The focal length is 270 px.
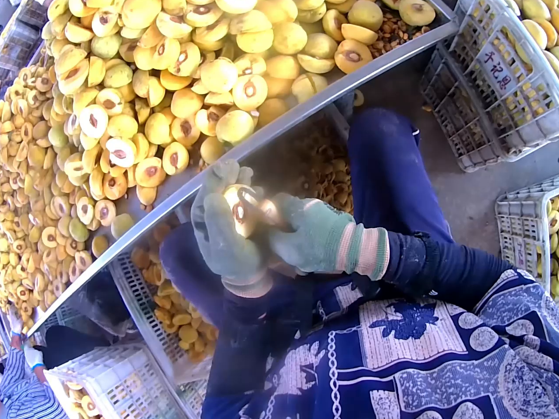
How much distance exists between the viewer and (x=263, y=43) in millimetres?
367

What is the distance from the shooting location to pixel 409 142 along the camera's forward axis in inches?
14.31

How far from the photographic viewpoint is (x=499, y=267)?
0.224 meters

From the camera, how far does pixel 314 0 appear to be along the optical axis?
0.341 meters

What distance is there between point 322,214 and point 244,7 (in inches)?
12.62

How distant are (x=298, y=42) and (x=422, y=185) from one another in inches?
11.71

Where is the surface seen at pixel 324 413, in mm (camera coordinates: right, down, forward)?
(39, 172, 176)

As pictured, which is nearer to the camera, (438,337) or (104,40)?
(438,337)

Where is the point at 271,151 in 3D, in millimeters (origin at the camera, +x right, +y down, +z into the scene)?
(-21, -158, 727)

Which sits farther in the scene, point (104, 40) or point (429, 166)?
point (429, 166)

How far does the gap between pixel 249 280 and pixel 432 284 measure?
20.7 cm

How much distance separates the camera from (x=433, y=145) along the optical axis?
0.766 meters

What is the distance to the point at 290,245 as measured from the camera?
0.893 feet

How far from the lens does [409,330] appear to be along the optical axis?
0.230m

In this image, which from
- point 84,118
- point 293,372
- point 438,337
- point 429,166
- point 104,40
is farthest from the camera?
point 429,166

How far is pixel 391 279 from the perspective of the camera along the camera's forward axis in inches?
10.09

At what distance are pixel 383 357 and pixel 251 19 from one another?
0.464 meters

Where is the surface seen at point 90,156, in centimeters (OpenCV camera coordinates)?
(-38.4, -10.9, 44.2)

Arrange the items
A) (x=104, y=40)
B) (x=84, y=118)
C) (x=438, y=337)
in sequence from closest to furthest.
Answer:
1. (x=438, y=337)
2. (x=104, y=40)
3. (x=84, y=118)

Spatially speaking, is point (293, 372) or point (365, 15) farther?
point (365, 15)

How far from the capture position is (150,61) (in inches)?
14.61

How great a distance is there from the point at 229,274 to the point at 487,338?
10.85 inches

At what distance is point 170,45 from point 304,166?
42.7 cm
